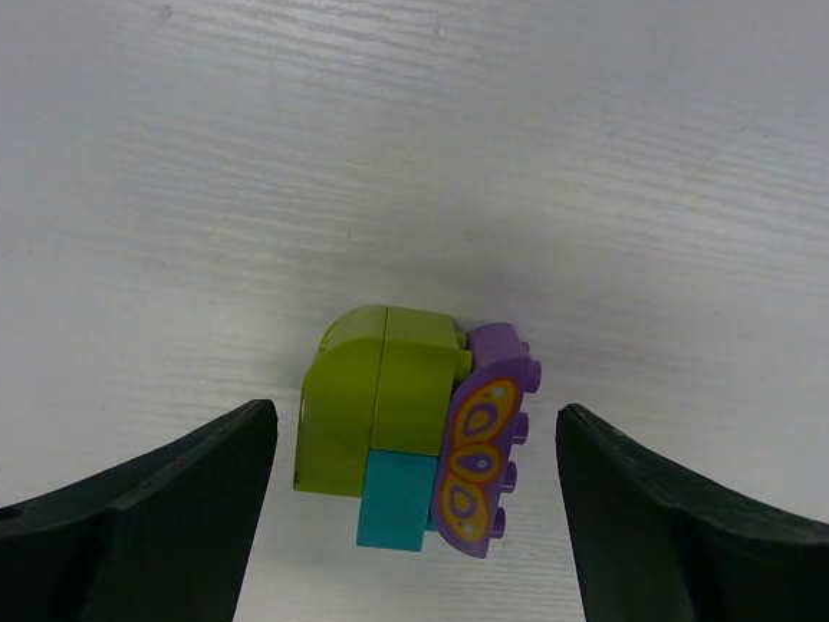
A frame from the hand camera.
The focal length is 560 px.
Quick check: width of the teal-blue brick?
1.8 cm
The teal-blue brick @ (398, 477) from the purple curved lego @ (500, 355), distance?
4.3 cm
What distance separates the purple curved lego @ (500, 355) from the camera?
14.6 cm
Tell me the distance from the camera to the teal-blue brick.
15.2 cm
